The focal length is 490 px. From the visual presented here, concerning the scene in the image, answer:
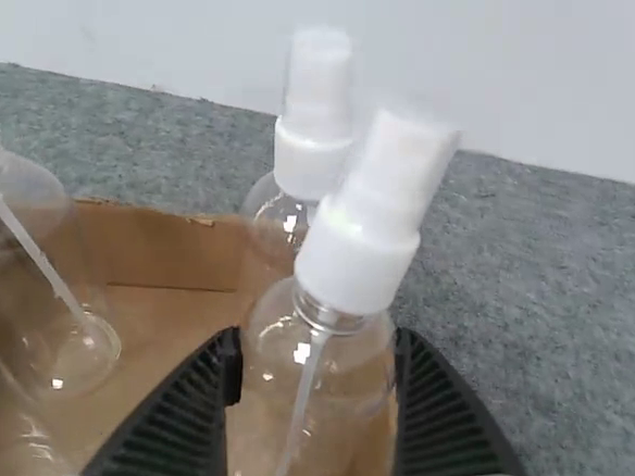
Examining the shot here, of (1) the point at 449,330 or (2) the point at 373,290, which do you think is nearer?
(2) the point at 373,290

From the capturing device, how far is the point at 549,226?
1.006ft

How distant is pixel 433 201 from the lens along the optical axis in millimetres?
313

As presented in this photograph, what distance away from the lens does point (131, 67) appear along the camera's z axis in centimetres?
33.6

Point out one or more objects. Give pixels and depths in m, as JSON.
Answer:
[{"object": "capped bottle", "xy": [326, 333], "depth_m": 0.119}, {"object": "cardboard box", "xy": [156, 255], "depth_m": 0.226}]

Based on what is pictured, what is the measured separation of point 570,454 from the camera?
0.208 meters

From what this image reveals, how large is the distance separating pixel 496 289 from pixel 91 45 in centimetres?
29.6

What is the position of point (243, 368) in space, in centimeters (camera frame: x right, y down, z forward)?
(-1.9, 3.3, 12.5)

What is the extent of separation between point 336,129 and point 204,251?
0.374 ft

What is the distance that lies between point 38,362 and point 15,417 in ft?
0.075

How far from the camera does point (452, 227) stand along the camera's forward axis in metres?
0.298

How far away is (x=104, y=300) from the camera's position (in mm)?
234

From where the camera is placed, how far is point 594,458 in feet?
0.684

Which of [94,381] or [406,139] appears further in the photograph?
[94,381]

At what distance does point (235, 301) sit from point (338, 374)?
0.421ft

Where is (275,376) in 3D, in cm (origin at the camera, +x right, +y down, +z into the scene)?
(-1.1, 3.6, 12.6)

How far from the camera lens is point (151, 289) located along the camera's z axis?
24.1 centimetres

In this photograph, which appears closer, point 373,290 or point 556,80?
point 373,290
